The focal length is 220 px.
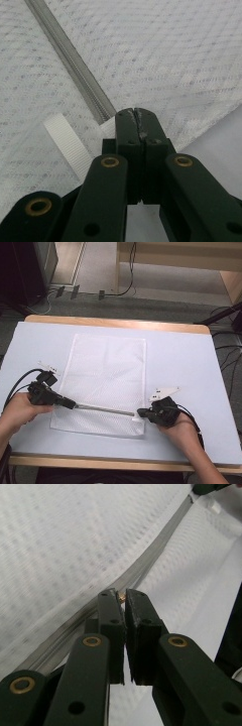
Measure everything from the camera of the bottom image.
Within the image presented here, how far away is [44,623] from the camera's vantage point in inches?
4.20

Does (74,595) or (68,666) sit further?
(74,595)

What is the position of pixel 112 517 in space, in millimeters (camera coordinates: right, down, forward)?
(-7, -66, 166)

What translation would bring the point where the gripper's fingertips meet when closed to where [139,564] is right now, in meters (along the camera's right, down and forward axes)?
(0.016, -0.034, 0.063)

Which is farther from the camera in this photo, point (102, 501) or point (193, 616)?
point (193, 616)

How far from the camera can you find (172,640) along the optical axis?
0.249 feet

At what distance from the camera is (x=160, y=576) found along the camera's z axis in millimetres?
189

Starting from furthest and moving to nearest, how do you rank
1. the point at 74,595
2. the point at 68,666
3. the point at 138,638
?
the point at 74,595, the point at 138,638, the point at 68,666

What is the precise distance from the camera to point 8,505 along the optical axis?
0.385 feet

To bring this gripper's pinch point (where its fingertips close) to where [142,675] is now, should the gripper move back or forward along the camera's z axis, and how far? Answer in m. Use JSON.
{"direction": "back", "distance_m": 0.027}

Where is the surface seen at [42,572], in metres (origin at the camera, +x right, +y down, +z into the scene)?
(-0.045, -0.019, 0.122)

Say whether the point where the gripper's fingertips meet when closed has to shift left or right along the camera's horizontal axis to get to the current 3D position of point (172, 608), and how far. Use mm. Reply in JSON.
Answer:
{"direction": "right", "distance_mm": 45}

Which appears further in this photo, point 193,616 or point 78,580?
point 193,616

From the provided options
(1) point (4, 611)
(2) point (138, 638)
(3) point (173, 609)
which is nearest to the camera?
(2) point (138, 638)

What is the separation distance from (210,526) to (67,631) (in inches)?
8.29

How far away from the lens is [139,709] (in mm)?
157

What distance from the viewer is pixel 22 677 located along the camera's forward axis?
58 mm

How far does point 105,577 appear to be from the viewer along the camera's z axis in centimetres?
14.5

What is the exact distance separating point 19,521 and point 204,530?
0.630ft

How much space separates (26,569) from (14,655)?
0.048 meters

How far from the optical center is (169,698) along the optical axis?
73mm

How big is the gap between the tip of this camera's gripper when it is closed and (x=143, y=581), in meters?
0.071

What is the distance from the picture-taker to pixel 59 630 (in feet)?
0.357

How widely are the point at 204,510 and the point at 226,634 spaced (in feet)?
0.584

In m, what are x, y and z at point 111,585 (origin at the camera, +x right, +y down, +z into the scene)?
(-0.007, -0.013, 0.148)

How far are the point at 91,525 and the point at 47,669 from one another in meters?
0.100
